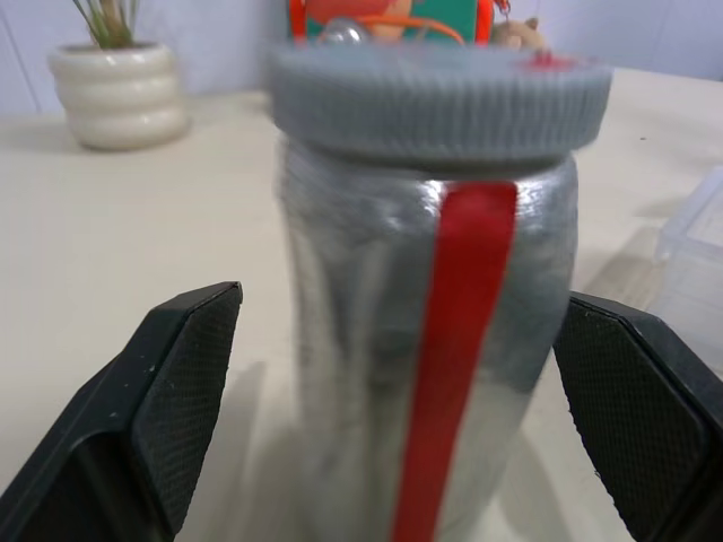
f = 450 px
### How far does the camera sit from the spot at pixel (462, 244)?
2.3 in

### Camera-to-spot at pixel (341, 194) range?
2.3 in

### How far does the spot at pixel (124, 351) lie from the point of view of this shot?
2.6 in

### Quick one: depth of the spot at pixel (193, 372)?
2.8 in

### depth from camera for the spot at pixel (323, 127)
2.3 in

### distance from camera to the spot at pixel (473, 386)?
2.9 in

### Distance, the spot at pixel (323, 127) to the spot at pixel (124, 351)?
1.8 in

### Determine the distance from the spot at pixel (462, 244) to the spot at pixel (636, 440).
1.7 in

